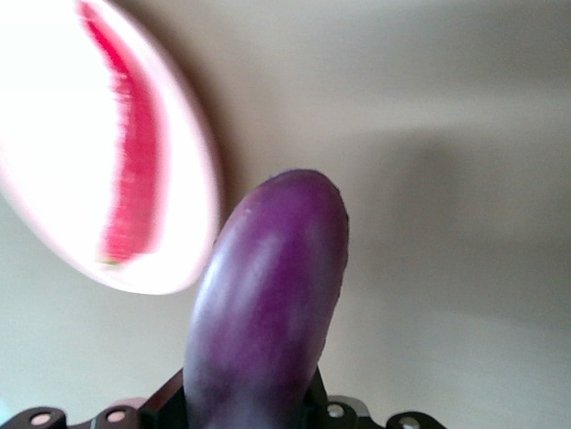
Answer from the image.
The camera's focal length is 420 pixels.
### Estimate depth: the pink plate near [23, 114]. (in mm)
279 mm

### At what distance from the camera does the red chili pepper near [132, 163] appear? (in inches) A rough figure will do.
9 in

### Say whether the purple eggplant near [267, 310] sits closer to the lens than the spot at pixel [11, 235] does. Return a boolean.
true

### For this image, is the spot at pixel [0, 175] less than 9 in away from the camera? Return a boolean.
false

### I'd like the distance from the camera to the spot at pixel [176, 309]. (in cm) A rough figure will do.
32 cm

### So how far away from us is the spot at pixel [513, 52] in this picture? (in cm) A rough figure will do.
15 cm

